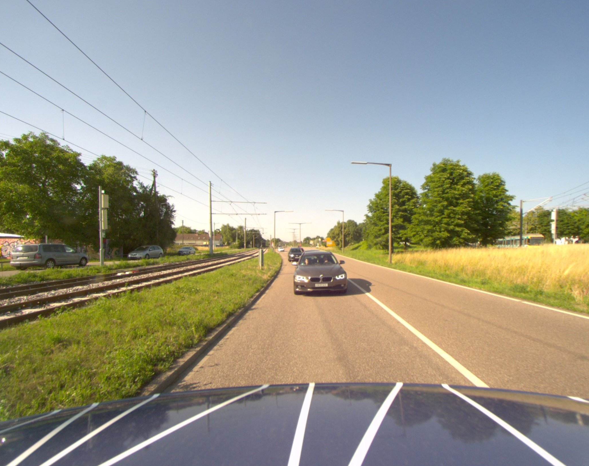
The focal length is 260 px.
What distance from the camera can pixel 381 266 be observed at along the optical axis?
2107 centimetres

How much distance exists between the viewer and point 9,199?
1021 inches

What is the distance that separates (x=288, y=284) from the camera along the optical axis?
12.2 m

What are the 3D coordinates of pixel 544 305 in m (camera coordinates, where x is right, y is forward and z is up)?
(6.49, 6.12, -1.87)

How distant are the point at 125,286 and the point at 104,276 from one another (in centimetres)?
480

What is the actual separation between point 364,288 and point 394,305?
3.24 metres

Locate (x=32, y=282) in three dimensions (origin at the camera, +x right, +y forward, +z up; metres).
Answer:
(-10.36, 10.98, -2.02)

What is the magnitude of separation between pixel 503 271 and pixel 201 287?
12248mm

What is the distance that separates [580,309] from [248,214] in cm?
3379

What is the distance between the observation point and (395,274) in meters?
14.9

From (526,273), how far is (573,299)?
2.50m

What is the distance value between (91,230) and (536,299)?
38.0 m

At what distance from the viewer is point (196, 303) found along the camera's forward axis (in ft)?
21.9

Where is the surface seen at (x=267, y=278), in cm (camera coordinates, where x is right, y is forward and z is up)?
(-130, 1287, -227)

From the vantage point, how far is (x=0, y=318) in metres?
6.11

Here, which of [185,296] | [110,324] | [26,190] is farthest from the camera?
[26,190]

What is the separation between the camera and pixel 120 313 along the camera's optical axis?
5265 mm

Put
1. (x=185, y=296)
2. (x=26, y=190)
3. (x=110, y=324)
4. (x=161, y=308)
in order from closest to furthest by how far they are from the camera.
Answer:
(x=110, y=324) → (x=161, y=308) → (x=185, y=296) → (x=26, y=190)

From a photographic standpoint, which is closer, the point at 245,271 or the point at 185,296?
the point at 185,296

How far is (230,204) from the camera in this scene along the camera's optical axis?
3644 centimetres

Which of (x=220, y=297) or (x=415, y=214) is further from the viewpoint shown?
(x=415, y=214)

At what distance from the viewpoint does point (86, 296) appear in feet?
27.5

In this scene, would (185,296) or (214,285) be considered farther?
(214,285)
